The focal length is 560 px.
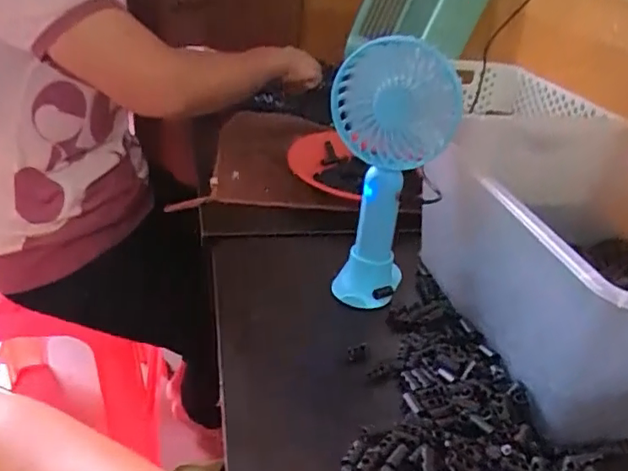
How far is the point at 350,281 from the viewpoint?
507 mm

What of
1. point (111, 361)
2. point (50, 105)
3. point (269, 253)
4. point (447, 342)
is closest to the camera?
point (447, 342)

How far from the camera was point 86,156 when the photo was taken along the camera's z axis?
844 millimetres

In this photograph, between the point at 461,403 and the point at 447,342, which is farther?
the point at 447,342

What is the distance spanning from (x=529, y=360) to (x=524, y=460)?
73 mm

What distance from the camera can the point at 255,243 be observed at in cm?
61.6

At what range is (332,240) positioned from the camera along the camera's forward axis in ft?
2.04

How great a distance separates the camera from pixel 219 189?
0.67 metres

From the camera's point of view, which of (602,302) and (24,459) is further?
(602,302)

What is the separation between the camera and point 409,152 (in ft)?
1.60

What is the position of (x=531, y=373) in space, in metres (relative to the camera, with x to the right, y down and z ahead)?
(0.151, 0.096, 0.392)

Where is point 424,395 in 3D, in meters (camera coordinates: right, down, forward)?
(0.078, 0.114, 0.401)

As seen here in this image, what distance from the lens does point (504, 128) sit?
1.917 ft

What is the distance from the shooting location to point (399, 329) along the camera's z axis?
1.528 feet

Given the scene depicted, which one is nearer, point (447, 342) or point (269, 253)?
point (447, 342)

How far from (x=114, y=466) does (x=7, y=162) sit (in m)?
0.59

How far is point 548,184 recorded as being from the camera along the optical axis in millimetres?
668

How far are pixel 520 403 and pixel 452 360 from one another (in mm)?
60

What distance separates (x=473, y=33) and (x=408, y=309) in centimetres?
77.0

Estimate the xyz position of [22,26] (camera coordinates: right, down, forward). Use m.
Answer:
(-0.363, -0.260, 0.703)

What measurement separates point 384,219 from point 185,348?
449 mm

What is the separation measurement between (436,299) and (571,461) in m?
0.18

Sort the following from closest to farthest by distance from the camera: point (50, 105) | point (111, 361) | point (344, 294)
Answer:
point (344, 294) → point (50, 105) → point (111, 361)
